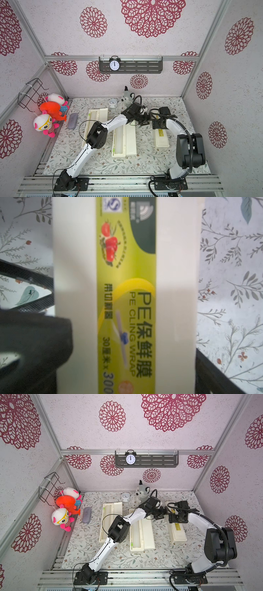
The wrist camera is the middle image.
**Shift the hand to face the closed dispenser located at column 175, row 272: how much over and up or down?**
right by 0.022 metres, up by 0.064 metres

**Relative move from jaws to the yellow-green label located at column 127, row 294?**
left by 0.004 metres, up by 0.054 metres, back by 0.006 metres

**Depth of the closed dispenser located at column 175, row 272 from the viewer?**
0.065 metres

